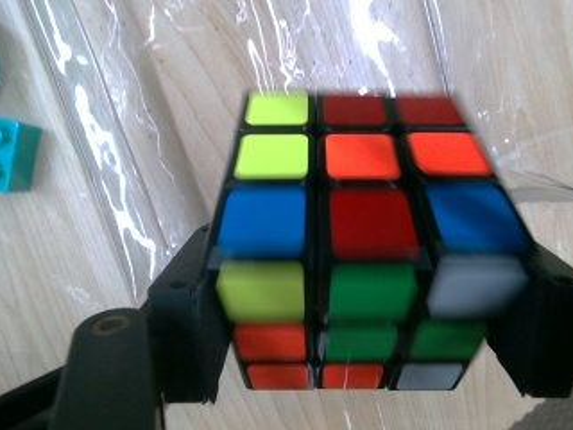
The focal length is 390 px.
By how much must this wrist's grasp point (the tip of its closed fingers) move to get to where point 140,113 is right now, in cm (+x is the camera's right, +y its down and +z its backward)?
(-9.0, -5.6, -8.7)

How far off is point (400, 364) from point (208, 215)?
0.464 feet

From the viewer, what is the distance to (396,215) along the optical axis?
78mm

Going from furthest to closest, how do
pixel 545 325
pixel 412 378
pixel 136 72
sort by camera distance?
pixel 136 72 > pixel 412 378 > pixel 545 325

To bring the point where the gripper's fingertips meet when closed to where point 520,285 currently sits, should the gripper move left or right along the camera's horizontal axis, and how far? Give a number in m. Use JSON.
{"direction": "right", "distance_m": 0.025}

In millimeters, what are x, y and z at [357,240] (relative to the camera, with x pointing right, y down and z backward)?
(14, 5, -74)

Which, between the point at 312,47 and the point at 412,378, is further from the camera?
the point at 312,47

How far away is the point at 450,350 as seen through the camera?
83 mm

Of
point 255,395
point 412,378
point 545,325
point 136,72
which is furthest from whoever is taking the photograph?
point 255,395

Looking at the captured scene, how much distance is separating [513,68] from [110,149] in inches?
8.99

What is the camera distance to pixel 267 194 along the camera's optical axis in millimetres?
83

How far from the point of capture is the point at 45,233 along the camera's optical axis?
0.652ft

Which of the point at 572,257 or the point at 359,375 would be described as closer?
the point at 359,375

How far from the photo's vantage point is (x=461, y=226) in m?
0.074

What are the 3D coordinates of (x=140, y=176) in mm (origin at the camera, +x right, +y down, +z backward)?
(-72, -19, -201)

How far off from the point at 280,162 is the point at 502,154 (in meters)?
0.190

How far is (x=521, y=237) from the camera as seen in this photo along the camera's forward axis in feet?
0.235

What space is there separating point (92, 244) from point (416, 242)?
0.581 feet

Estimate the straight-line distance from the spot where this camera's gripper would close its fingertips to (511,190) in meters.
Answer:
0.169

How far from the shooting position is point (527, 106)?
224 millimetres

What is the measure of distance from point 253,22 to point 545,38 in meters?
0.174

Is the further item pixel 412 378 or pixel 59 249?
pixel 59 249

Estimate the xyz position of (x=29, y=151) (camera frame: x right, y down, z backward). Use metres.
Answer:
(-0.117, -0.029, -0.188)

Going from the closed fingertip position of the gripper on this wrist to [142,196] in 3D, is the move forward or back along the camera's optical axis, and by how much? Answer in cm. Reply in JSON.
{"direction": "forward", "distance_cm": 9.1}

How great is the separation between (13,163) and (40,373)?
105 millimetres

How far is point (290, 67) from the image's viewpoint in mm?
204

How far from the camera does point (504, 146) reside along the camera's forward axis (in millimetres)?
224
